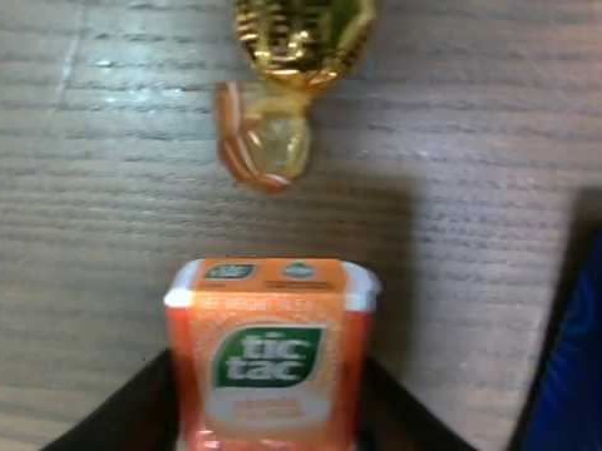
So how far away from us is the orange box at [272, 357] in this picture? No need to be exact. 8 cm.
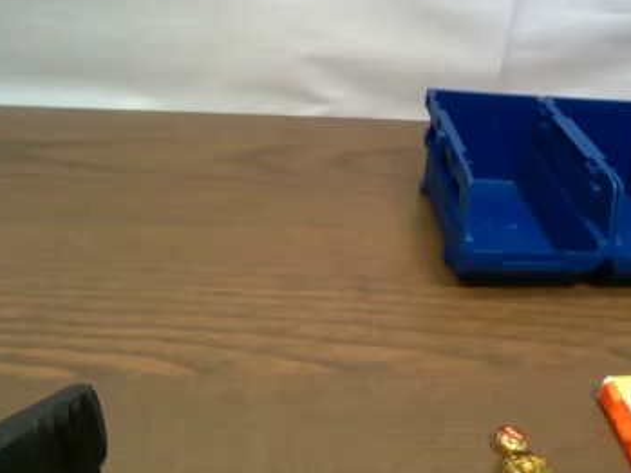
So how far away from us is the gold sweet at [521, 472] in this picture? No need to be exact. 26 cm.
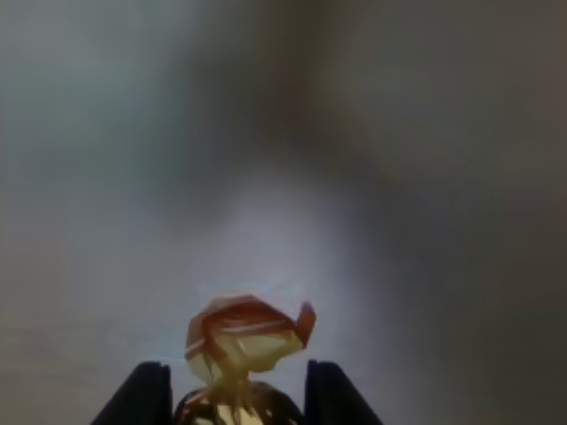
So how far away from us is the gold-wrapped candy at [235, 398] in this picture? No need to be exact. 9 cm.
